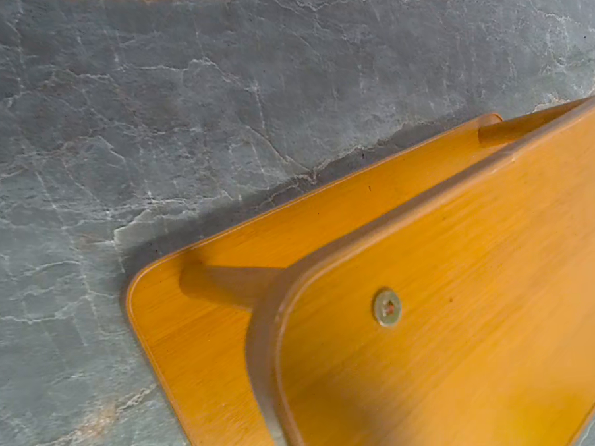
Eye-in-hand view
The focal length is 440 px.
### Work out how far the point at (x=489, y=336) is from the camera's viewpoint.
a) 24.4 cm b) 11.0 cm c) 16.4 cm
b

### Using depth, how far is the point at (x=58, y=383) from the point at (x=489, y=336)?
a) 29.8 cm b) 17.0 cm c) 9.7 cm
b

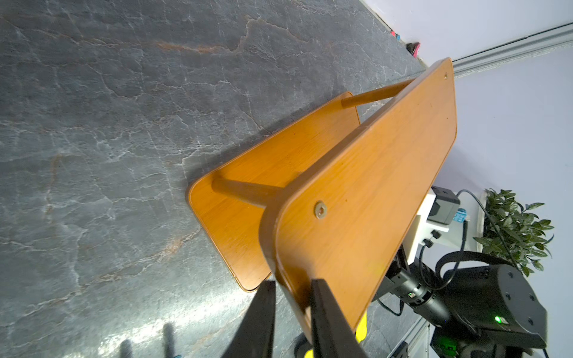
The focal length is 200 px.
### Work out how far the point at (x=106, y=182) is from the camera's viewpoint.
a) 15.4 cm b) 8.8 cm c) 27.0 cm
a

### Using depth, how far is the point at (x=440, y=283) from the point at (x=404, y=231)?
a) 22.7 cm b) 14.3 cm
b

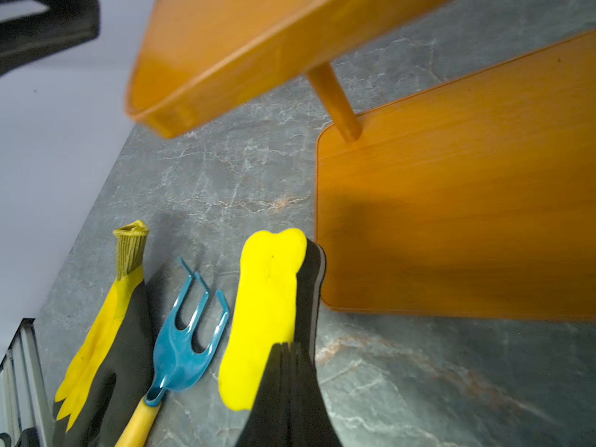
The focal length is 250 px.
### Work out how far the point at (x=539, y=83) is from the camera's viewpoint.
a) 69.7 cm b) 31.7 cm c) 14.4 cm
c

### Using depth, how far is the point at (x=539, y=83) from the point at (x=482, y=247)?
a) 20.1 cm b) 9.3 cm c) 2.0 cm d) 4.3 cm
b

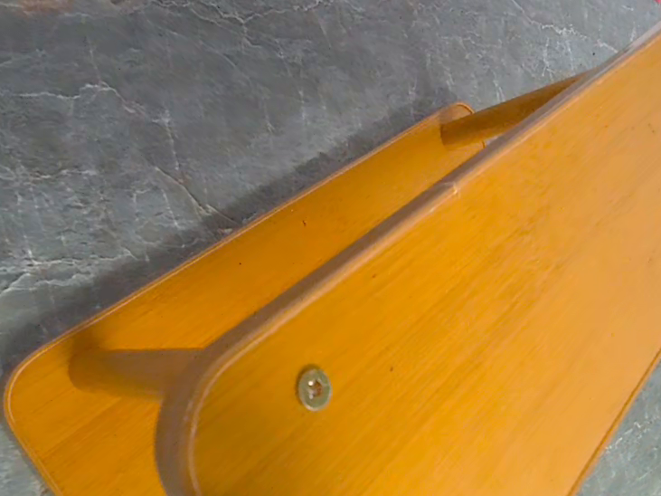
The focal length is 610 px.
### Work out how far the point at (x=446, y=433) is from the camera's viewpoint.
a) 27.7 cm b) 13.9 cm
b

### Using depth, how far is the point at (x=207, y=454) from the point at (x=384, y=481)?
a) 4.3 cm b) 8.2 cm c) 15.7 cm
a

